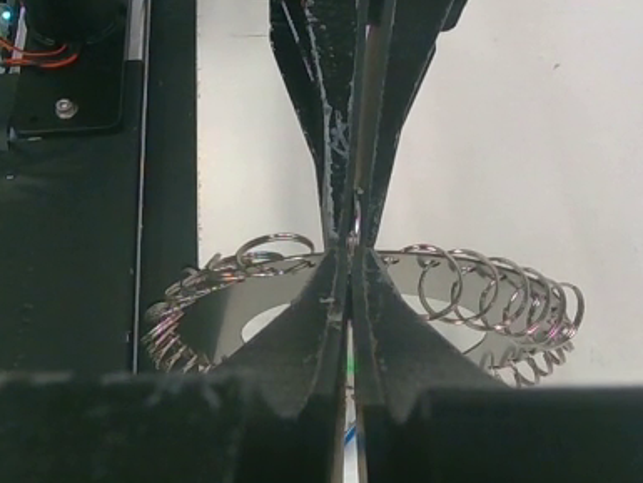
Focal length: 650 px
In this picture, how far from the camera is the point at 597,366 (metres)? 0.378 m.
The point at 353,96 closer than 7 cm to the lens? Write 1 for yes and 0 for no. 0
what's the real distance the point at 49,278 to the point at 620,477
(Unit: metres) 0.398 m.
